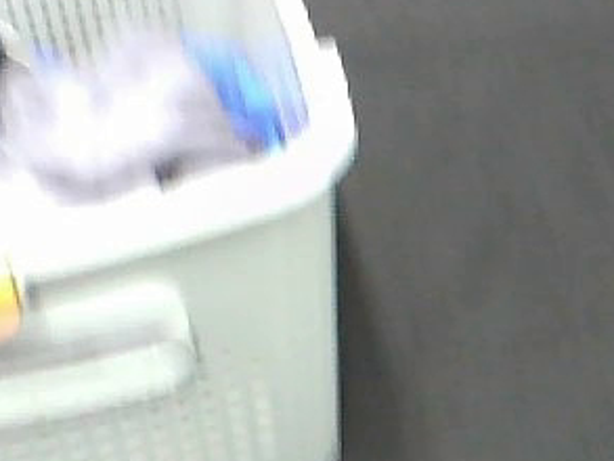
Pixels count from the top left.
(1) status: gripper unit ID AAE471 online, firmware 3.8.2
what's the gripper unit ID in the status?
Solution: The gripper unit ID is AAE471.
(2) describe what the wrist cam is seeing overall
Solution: A white plastic basket with slotted sides takes up the left part of the view, with blurry pale and blue items inside. The right side is a plain dark grey surface, and a bit of yellow-orange shows at the left edge. The image is quite blurry.
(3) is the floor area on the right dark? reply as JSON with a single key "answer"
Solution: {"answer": "yes"}
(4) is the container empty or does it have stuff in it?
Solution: has stuff in it
(5) How far does the basket at (x=168, y=415) sit from the point at (x=439, y=300)? A rough figure will do.
Solution: That's roughly 22 cm.
(6) What's the z-distance of the point at (x=82, y=30) from the camera? A rough figure will do.
Solution: 66 cm.
(7) Need depth of the point at (x=439, y=300) from the camera. A rough figure will do.
Solution: That's 57 cm.
(8) What is the distance between the camera and the basket at (x=168, y=415)? A rough figure will do.
Solution: It's about 39 cm away.
